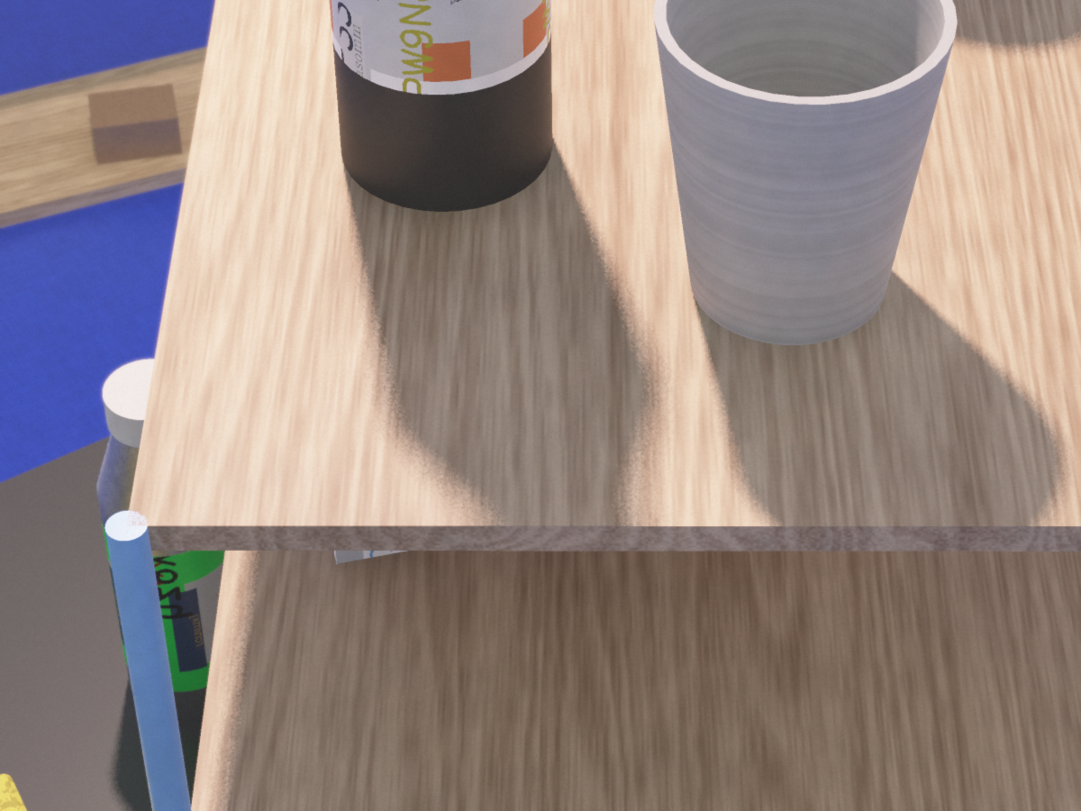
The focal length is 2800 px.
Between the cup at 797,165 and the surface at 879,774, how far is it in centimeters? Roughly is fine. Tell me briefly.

~21 cm

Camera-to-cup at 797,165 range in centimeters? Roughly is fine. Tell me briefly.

That's 68 cm.

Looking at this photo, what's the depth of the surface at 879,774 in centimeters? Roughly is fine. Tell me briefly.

Depth: 80 cm.

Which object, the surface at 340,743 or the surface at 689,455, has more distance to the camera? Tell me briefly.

The surface at 340,743 is farther.

